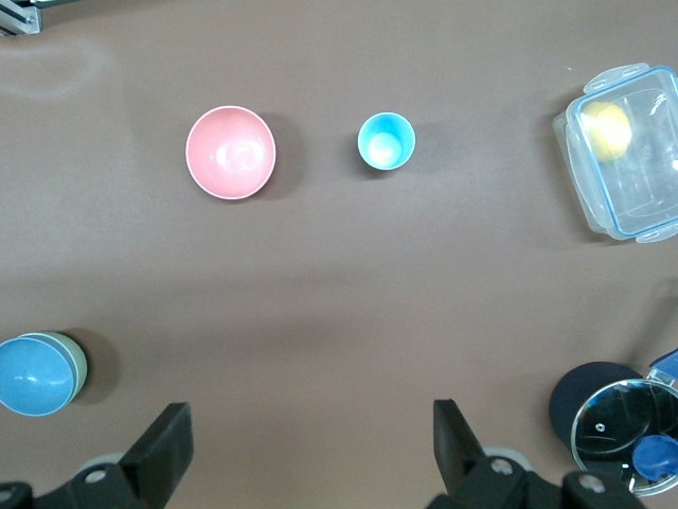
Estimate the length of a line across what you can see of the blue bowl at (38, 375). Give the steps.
Physical size ≈ 12.3 cm
Edge pixels: (38, 339), (38, 416)
Size in pixels = 416 − 339 = 77 px
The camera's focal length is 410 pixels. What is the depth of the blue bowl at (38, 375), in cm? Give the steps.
Distance from the camera = focal length × physical size / size in pixels = 410 × 12.3 / 77 = 65.5 cm
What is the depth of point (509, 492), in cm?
9.4
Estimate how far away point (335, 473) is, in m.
0.692
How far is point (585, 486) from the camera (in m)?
0.094
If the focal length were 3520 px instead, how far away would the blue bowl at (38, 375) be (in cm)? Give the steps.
Distance from the camera = focal length × physical size / size in pixels = 3520 × 12.3 / 77 = 562.3 cm
